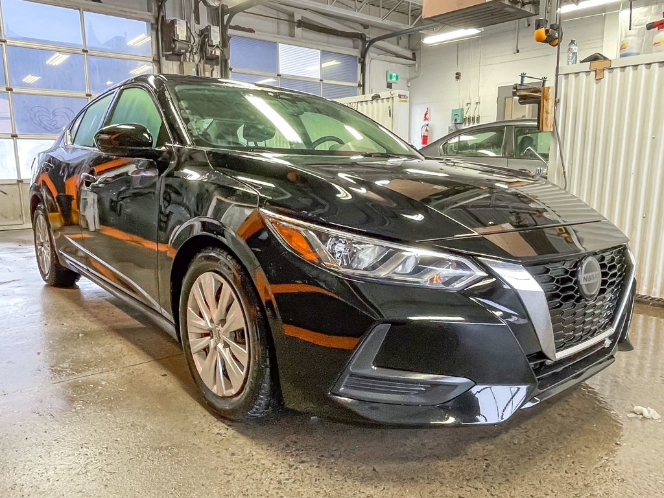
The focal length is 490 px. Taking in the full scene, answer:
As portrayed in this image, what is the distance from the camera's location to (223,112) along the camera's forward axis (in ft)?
6.92

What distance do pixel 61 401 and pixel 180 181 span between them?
0.99m

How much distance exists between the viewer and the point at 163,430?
1.69 metres

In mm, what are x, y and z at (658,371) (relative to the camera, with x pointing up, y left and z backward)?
(-554, -1480, -2201)

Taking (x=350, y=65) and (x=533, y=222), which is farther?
(x=350, y=65)

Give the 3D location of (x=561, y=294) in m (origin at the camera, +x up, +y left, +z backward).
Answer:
(-0.13, -0.66, -1.39)

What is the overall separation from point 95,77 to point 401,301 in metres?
8.77

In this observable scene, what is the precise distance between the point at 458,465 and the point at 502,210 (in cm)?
80

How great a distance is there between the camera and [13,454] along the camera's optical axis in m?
1.56

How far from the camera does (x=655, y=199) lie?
10.5 feet

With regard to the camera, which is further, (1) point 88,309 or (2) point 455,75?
(2) point 455,75

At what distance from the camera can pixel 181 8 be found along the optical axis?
28.6 feet

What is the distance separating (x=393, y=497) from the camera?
53.2 inches

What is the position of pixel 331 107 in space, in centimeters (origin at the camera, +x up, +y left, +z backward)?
(78, 1, -267)

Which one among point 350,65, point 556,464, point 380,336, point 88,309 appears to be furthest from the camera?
point 350,65

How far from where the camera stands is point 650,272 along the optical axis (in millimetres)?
3285

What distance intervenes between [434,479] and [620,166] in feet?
9.28

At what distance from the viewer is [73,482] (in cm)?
142

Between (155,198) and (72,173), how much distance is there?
114 cm

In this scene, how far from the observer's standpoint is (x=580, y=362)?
4.99 feet

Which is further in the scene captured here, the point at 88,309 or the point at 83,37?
the point at 83,37

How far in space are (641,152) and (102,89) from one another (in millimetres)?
8169

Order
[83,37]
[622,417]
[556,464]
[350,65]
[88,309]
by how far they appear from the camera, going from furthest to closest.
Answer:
[350,65] → [83,37] → [88,309] → [622,417] → [556,464]
